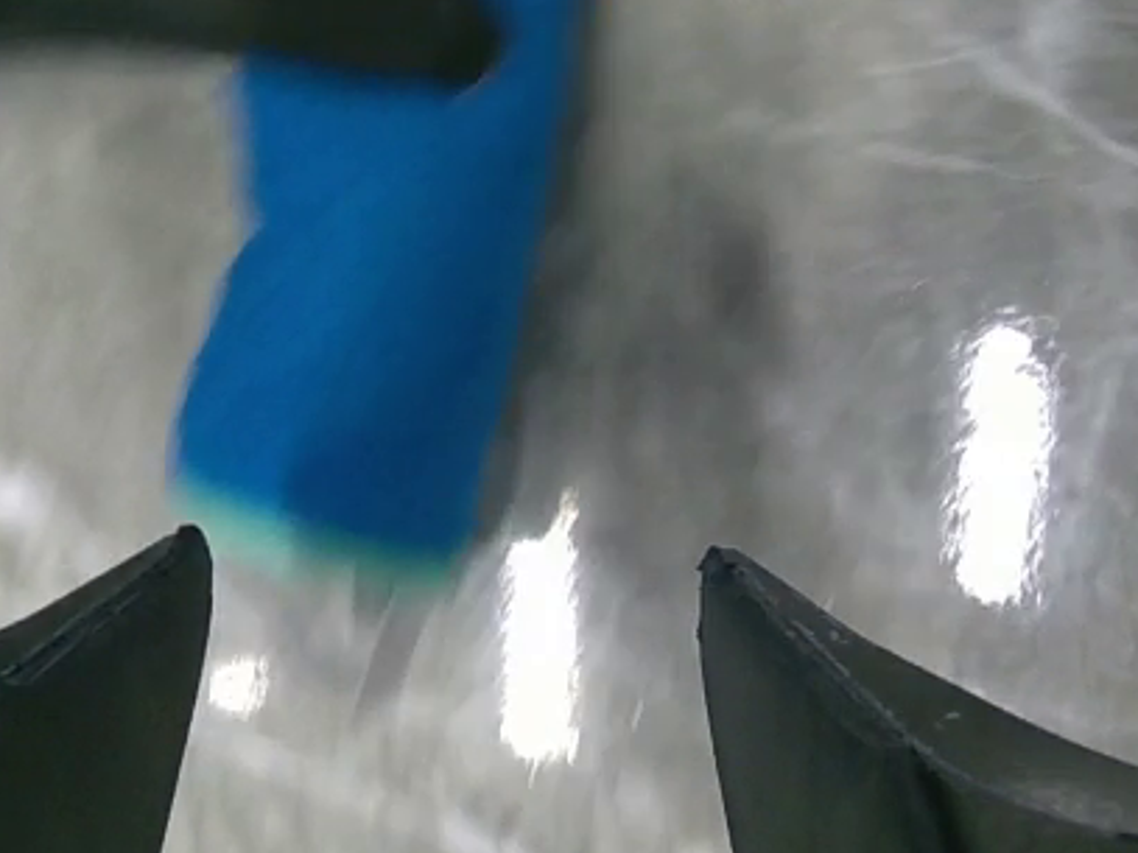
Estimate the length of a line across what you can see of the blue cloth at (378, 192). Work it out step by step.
Actual size ≈ 5.4 cm
Endpoints: (248, 167), (542, 224)
Apparent size = sqrt((542 - 248)^2 + (224 - 167)^2) = 299 px
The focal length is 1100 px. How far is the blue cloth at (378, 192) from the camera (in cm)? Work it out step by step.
Distance from the camera = focal length * actual size / apparent size = 1100 * 5.4 / 299 = 19.9 cm
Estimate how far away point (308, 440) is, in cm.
18.8
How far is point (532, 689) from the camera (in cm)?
23.1
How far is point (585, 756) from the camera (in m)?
0.231
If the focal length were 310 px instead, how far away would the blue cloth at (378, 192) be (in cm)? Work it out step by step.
Distance from the camera = focal length * actual size / apparent size = 310 * 5.4 / 299 = 5.6 cm
